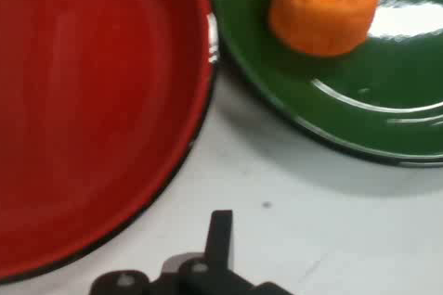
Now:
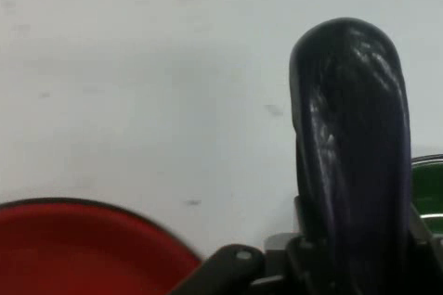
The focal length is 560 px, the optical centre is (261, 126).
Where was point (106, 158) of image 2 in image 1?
out of view
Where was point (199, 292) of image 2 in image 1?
on the gripper
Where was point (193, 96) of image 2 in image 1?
out of view
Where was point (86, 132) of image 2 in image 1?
out of view
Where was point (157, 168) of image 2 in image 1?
out of view
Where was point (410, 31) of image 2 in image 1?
out of view
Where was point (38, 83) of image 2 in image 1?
out of view
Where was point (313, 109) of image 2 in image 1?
out of view
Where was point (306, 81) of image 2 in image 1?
out of view
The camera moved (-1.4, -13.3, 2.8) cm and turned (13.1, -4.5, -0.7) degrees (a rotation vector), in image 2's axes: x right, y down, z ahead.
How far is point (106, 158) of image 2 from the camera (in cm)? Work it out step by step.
Match in image 1: out of view, so can't triangulate
Estimated depth: about 35.6 cm
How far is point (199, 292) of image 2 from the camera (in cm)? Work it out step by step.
Match in image 1: it moves with the camera, so can't triangulate
Estimated depth: about 11.6 cm
